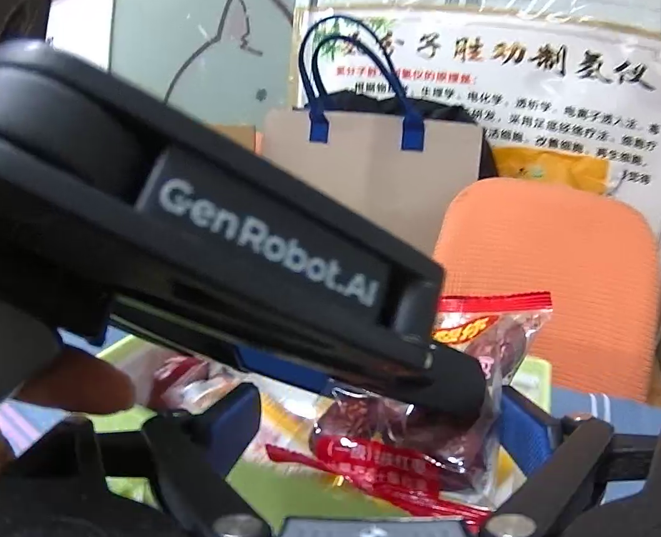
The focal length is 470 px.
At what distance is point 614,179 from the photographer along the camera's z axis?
82.6 centimetres

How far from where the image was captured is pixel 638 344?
1.826ft

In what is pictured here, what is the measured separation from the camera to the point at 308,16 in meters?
1.023

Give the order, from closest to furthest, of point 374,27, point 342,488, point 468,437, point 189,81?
point 468,437 → point 342,488 → point 374,27 → point 189,81

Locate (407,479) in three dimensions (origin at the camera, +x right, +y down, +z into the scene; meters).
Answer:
(0.022, 0.063, 0.128)

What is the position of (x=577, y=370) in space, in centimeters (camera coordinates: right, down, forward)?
(35.5, 14.7, 59.4)

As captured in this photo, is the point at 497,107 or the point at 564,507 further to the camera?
the point at 497,107

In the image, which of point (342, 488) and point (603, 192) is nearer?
point (342, 488)

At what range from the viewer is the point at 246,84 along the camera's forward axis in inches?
47.76

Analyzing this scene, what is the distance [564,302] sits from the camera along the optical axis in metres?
0.607

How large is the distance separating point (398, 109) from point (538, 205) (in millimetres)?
343

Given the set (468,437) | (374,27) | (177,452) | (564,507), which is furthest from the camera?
(374,27)

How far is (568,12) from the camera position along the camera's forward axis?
75.4cm

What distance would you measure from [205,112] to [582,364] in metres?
1.195

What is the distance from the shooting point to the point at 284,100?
46.24 inches

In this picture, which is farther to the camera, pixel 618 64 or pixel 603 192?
pixel 603 192

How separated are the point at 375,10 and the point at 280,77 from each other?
32.3cm

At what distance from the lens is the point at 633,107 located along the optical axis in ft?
2.470

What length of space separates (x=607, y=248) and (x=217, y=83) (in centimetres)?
111.8

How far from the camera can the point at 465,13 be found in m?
0.864

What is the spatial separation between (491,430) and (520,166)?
883 mm

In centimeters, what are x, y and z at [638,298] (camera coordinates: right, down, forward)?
(43.9, 4.1, 56.1)

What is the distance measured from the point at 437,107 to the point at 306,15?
445 mm
